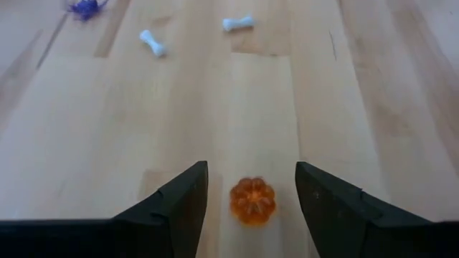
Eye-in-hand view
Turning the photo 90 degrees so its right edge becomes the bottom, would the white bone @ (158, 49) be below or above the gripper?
Above
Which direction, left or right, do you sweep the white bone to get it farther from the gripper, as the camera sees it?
Left
